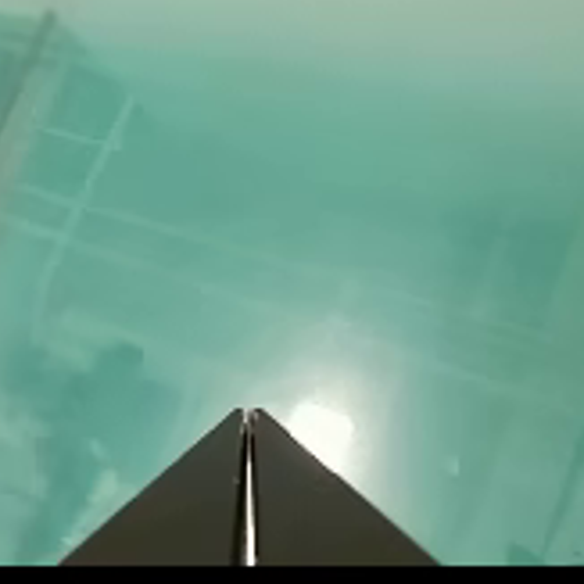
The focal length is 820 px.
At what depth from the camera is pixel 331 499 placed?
0.12 meters

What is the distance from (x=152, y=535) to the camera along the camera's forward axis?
109 millimetres

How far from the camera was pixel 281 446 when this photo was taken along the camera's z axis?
14.8 cm

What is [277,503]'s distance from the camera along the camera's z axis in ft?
0.43

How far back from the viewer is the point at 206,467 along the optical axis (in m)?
0.13

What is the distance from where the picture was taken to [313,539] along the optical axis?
114 millimetres
